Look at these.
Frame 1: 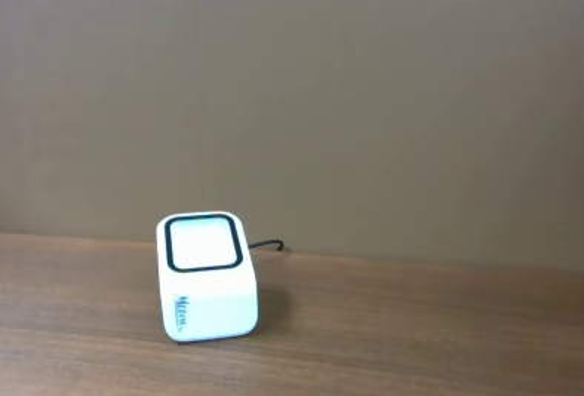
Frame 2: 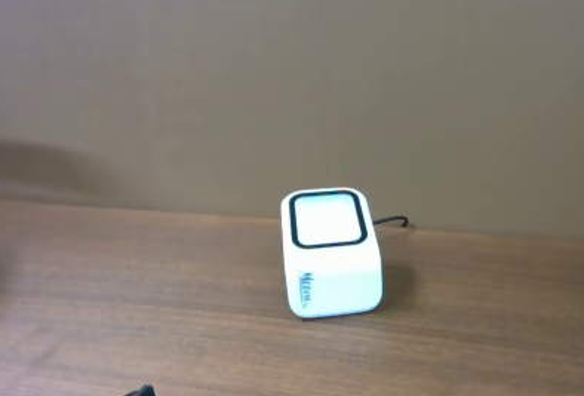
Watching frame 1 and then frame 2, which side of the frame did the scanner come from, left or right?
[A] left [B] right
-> A
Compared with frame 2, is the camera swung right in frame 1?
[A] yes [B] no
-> A
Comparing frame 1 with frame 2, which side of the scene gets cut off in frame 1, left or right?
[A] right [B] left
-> B
